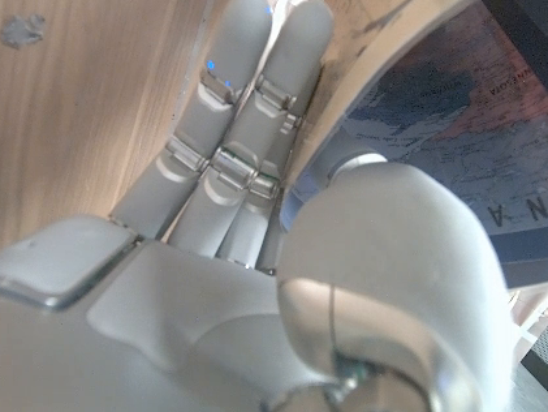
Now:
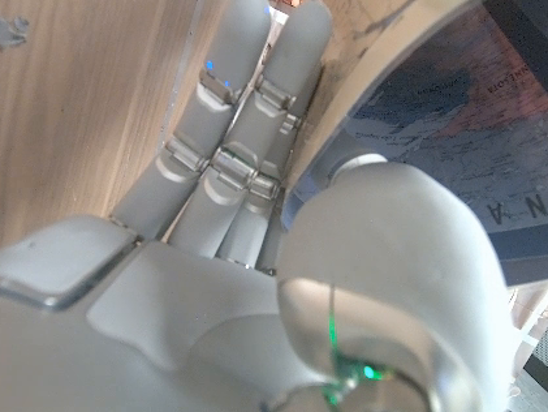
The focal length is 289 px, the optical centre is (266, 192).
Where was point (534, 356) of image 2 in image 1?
[532, 352]
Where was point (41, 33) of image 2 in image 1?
[56, 28]
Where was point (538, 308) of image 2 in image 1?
[540, 307]
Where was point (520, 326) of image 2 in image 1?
[520, 323]
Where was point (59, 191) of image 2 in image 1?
[73, 182]
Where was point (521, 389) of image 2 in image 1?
[516, 382]
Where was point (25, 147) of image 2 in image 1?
[41, 142]
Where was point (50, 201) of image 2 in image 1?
[64, 192]
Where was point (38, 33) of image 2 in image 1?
[54, 29]
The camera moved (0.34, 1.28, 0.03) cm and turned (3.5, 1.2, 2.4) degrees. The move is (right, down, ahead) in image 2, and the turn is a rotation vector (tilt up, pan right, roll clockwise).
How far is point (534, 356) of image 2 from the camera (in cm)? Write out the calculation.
In image 1: (532, 352)
Lens distortion: small, but non-square pixels can throw off triangulation
Estimated depth ≈ 129.3 cm
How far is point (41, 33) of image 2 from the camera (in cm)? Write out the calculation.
In image 1: (56, 28)
Lens distortion: small, but non-square pixels can throw off triangulation
Estimated depth ≈ 15.6 cm
